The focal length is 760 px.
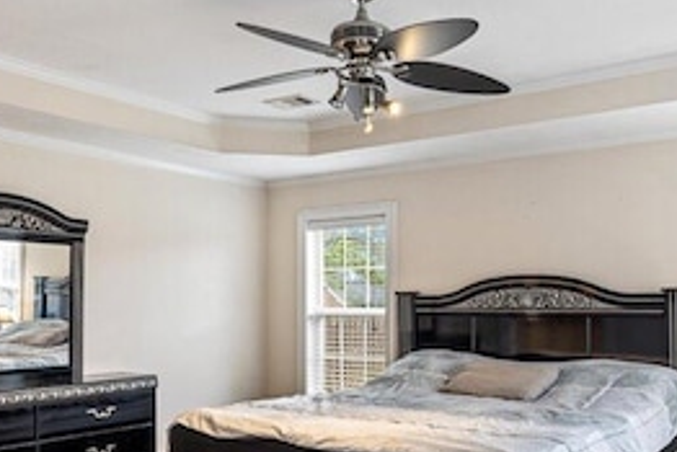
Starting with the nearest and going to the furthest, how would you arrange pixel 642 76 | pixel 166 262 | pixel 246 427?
pixel 246 427
pixel 642 76
pixel 166 262

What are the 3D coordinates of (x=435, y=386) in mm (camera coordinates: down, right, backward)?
(1001, 610, -4559)

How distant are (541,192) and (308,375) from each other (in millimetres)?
2506

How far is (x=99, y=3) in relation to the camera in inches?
143

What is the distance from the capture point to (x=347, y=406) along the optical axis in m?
3.92

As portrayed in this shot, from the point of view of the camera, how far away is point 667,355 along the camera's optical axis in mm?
4295

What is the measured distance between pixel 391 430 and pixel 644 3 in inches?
85.7

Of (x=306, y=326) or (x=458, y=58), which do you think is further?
(x=306, y=326)

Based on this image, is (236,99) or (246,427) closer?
(246,427)

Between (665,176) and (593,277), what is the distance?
763 millimetres

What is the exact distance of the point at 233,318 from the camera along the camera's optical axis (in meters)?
6.34

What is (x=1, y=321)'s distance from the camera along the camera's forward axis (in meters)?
4.75

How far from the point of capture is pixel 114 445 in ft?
15.9

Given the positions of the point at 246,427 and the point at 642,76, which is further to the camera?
the point at 642,76

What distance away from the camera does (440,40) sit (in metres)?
2.79

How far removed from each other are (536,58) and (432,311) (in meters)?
2.02

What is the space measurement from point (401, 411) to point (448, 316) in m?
1.68

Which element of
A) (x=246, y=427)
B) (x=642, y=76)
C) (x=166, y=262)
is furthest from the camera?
(x=166, y=262)

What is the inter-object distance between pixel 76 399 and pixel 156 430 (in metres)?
0.70

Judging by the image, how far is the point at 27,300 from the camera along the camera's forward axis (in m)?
4.88

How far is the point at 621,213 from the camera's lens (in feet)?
15.5

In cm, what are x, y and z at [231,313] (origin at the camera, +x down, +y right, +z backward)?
(75, -86, -632)

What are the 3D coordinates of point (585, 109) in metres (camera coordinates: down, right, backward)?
(-0.65, 1.43, -4.32)
